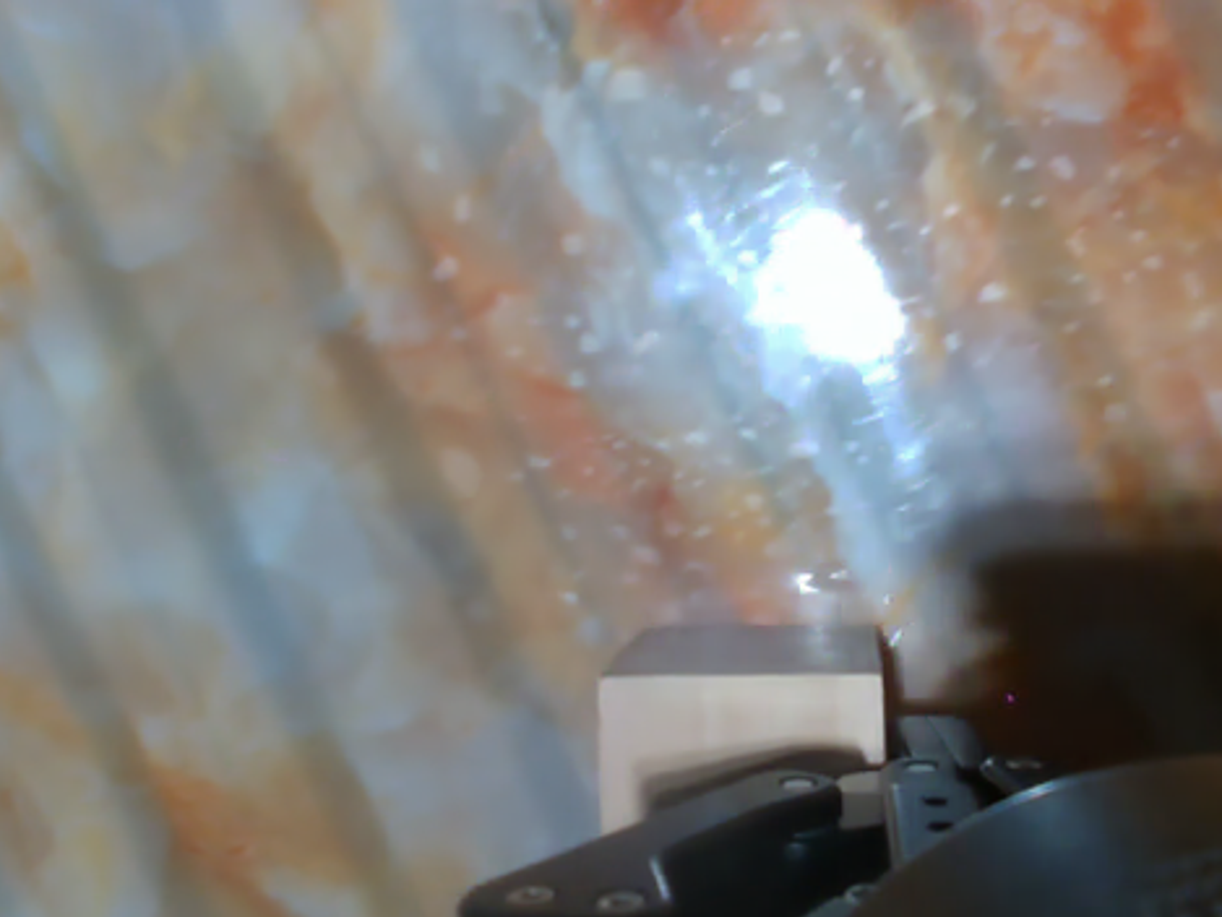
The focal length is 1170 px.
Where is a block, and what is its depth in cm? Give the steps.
Location: (725, 694)
Edges: (601, 732), (884, 706)
Span in the image = sqrt((884 - 601)^2 + (732 - 706)^2) = 284 px
Real span: about 4.6 cm
Distance = focal length * real span / span in the image = 1170 * 4.6 / 284 = 19.0 cm
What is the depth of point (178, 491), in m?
0.26
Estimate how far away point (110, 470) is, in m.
0.26
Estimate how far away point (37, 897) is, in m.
0.27
